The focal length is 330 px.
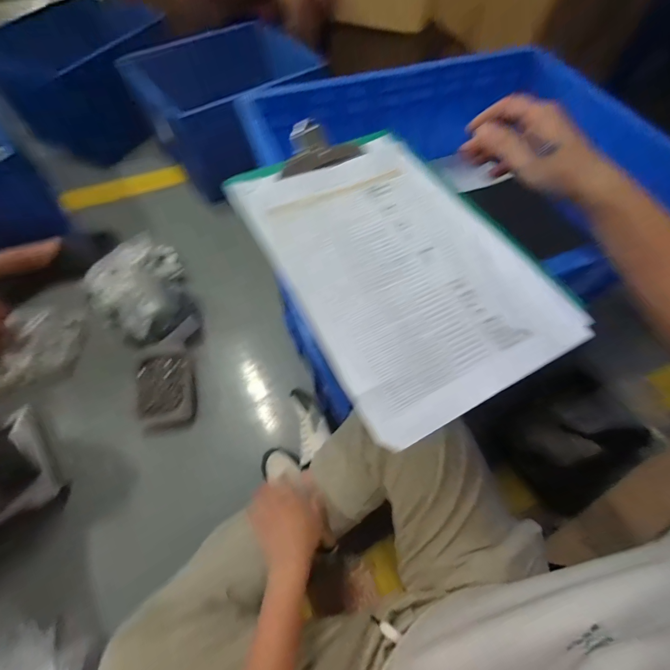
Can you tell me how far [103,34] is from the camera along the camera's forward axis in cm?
107.6

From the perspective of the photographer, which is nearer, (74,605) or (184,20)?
(74,605)

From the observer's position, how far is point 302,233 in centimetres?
32.6

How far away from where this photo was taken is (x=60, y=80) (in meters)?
0.961

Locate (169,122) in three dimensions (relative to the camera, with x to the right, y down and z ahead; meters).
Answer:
(-0.516, -0.662, 1.015)

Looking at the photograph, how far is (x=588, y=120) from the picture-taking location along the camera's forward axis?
0.572m

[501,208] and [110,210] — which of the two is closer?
[501,208]

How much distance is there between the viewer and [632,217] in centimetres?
30.4

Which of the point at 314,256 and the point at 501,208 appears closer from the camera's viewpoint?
the point at 314,256

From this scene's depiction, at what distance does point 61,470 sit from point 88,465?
0.155 ft

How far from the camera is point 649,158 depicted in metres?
0.511

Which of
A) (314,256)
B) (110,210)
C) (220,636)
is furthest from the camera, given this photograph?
(110,210)

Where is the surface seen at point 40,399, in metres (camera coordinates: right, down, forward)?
(-0.693, 0.151, 0.766)

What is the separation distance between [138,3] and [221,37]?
1.436 feet

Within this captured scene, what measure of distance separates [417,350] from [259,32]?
1203mm

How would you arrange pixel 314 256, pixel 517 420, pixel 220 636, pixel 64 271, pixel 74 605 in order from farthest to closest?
1. pixel 64 271
2. pixel 517 420
3. pixel 74 605
4. pixel 220 636
5. pixel 314 256

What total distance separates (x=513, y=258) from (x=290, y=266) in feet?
0.711

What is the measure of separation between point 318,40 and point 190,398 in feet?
3.998

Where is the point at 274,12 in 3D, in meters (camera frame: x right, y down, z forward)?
(-0.209, -1.108, 1.119)

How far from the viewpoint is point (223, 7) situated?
3.690 ft

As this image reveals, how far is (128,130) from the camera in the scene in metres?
1.106

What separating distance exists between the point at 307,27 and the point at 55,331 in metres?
1.209

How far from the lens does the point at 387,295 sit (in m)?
0.307
